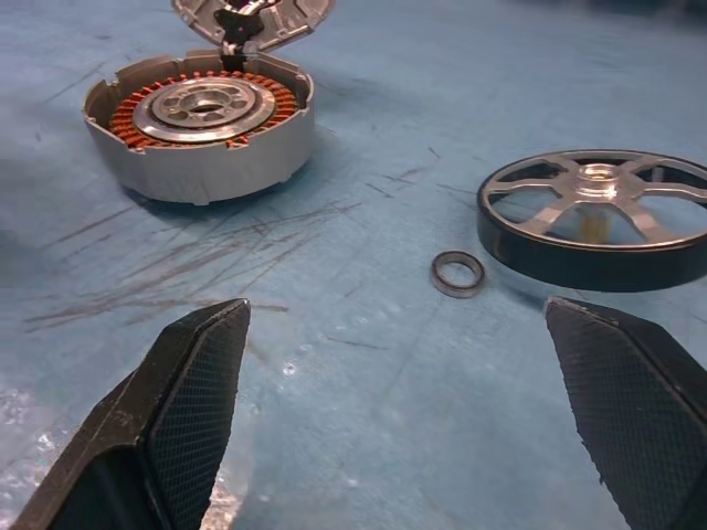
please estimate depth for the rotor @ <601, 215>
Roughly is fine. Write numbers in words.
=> sixteen centimetres
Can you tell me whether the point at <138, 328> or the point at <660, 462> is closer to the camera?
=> the point at <660, 462>
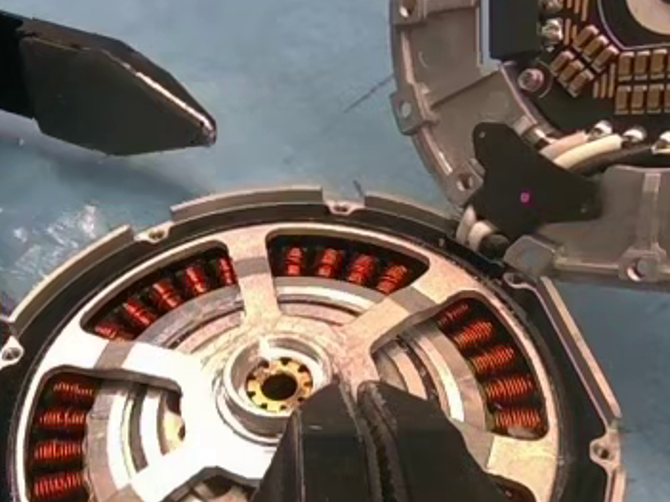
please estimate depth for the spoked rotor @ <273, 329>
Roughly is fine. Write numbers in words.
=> twelve centimetres
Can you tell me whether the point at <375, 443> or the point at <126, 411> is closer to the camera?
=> the point at <375, 443>
